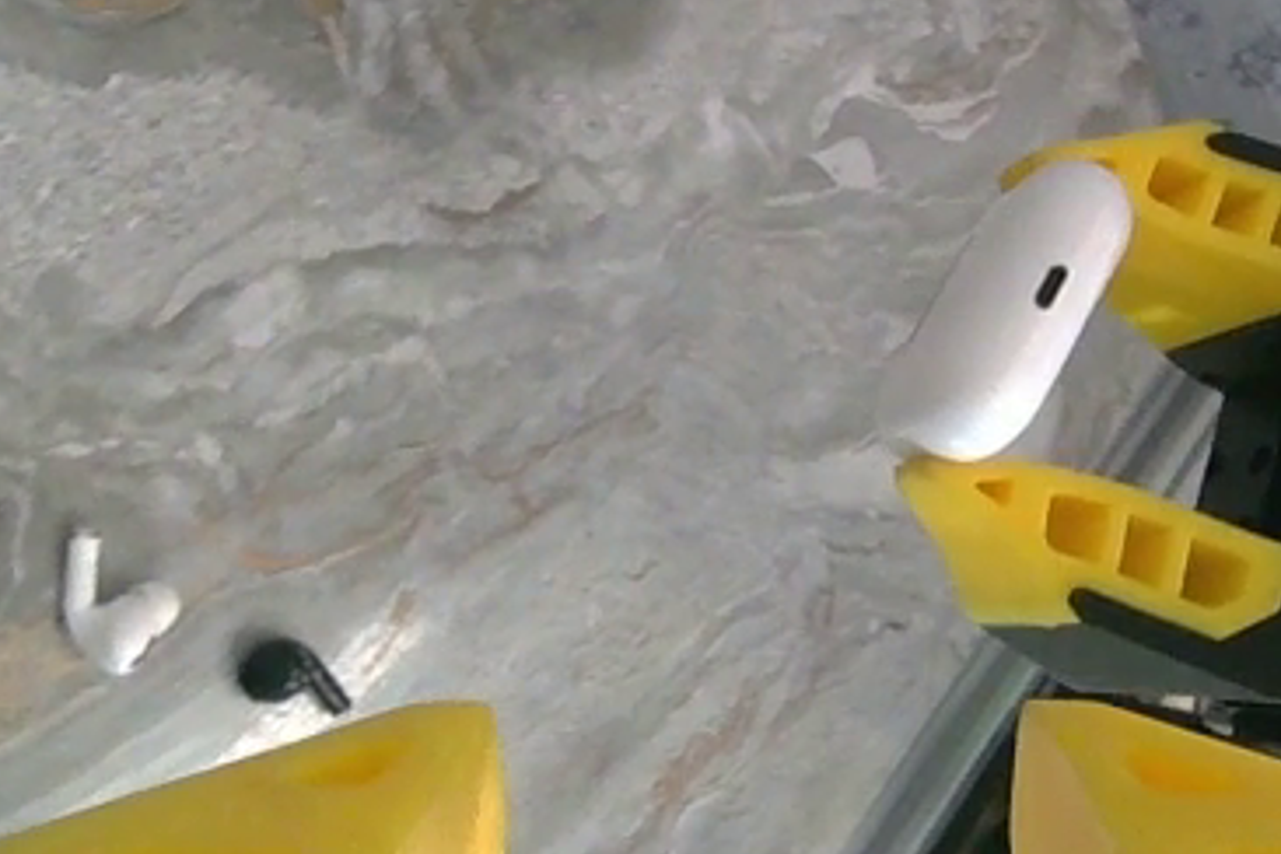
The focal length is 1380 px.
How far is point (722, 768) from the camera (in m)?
0.452
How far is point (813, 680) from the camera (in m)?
0.486
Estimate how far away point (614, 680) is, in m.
0.419
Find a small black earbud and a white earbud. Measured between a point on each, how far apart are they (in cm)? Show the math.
Small black earbud: at (281, 670), depth ≈ 33.4 cm
White earbud: at (117, 628), depth ≈ 30.8 cm
Offset across the image ≈ 3.3 cm
Depth offset = 33.4 − 30.8 = 2.6 cm
Straight-line distance = √(offset across the image² + depth offset²) = √(3.3² + 2.6²) = 4.2 cm
